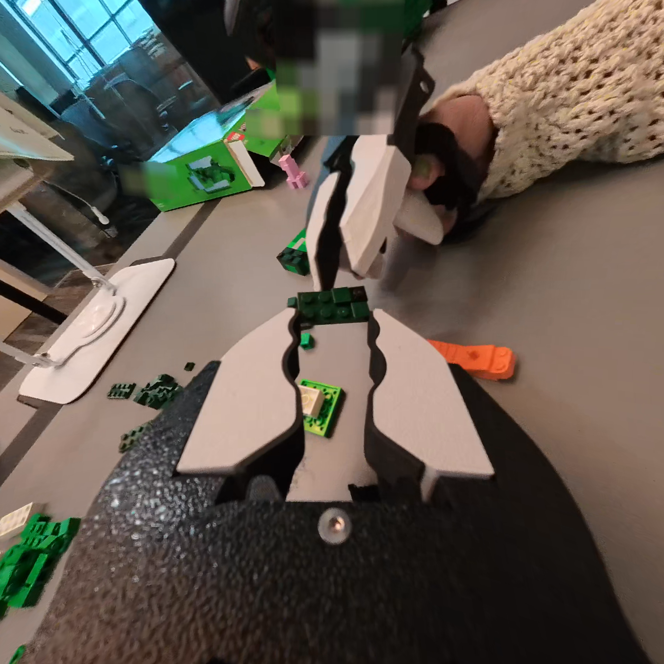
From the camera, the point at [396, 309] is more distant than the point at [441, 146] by 6.2 centimetres.
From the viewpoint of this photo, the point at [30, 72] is 392.8 centimetres away.
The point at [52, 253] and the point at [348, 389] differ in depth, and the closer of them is the point at [348, 389].
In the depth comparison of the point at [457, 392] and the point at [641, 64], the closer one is the point at [457, 392].
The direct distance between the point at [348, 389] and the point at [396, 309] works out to 7.0 centimetres.
